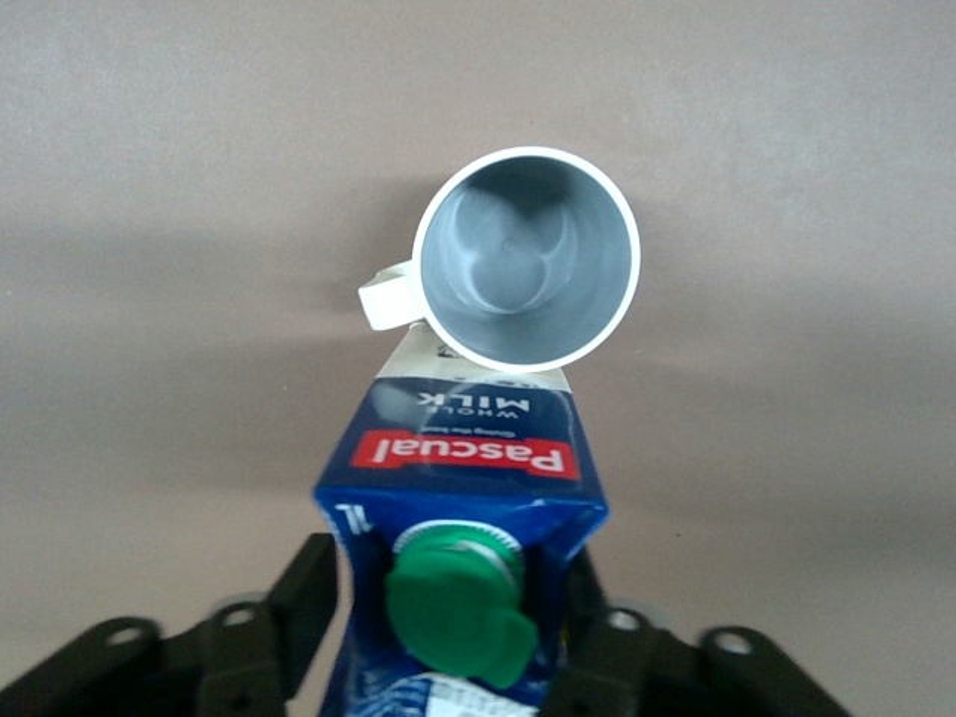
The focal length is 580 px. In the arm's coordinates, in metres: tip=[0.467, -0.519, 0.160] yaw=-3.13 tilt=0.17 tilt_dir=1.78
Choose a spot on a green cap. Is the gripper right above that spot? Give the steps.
Green cap: pixel (453, 586)
Going straight down, the gripper lands at: (446, 583)
Error right in the picture ≈ 0.003 m
Error up in the picture ≈ 0.024 m
Picture right, in the arm's axes = (cos(yaw), sin(yaw)) = (cos(-3.13), sin(-3.13)) = (-1.000, -0.012)
Picture up, in the arm's axes = (-sin(yaw), cos(yaw)) = (0.012, -1.000)
Move = error right · picture right + error up · picture up = 0.003 · (-1.000, -0.012) + 0.024 · (0.012, -1.000) = (-0.003, -0.024) m
Target = tip + move = (0.467, -0.519) + (-0.003, -0.024) = (0.464, -0.543) m
Length of the move = √((-0.003)² + (-0.024)²) = 0.024 m
Lined up (within 0.02 m)? 0.024 ≥ 0.02, so no
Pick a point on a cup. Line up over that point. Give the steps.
Cup: pixel (523, 269)
Going straight down, the gripper lands at: (446, 583)
Error right in the picture ≈ 0.038 m
Error up in the picture ≈ 0.075 m
Picture right, in the arm's axes = (cos(yaw), sin(yaw)) = (cos(-3.13), sin(-3.13)) = (-1.000, -0.012)
Picture up, in the arm's axes = (-sin(yaw), cos(yaw)) = (0.012, -1.000)
Move = error right · picture right + error up · picture up = 0.038 · (-1.000, -0.012) + 0.075 · (0.012, -1.000) = (-0.037, -0.075) m
Target = tip + move = (0.467, -0.519) + (-0.037, -0.075) = (0.430, -0.594) m
Length of the move = √((-0.037)² + (-0.075)²) = 0.084 m
Already lined up (within 0.02 m)? 0.084 ≥ 0.02, so no
